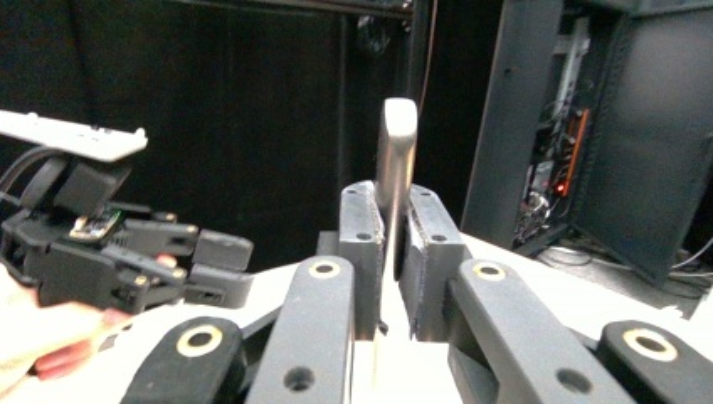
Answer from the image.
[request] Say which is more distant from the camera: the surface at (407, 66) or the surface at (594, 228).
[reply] the surface at (594, 228)
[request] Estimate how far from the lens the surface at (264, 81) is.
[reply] 1.150m
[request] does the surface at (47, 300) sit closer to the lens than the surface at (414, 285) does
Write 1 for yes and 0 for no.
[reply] 0
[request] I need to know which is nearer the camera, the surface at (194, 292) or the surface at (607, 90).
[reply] the surface at (194, 292)
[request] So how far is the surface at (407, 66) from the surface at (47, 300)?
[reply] 1.357m
